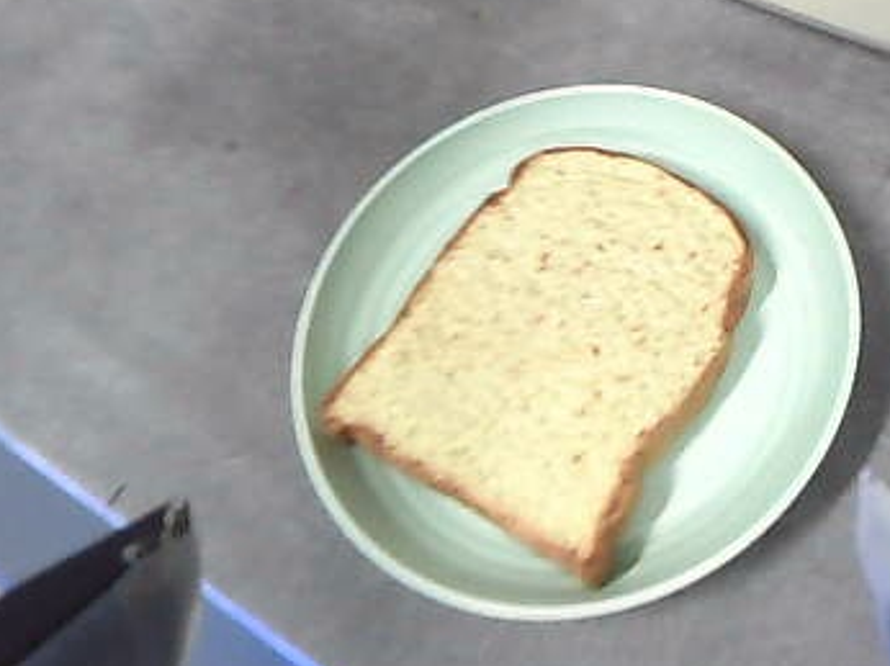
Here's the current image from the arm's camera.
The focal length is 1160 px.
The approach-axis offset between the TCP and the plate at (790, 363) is 9.4in.
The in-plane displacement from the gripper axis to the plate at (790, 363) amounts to 3.3in right and 3.4in down.
